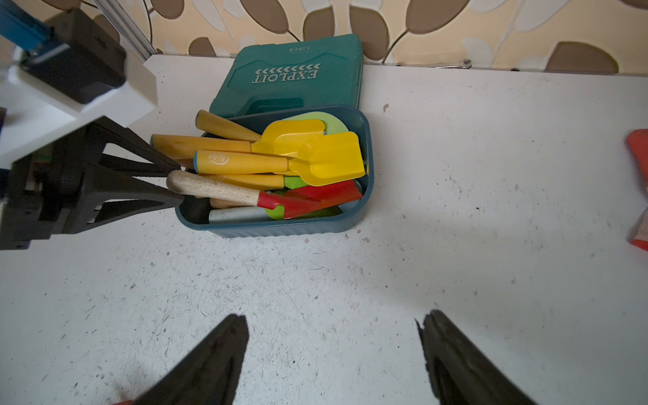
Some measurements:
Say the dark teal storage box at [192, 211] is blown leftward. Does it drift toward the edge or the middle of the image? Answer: the edge
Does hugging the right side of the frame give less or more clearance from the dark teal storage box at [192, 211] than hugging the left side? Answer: more
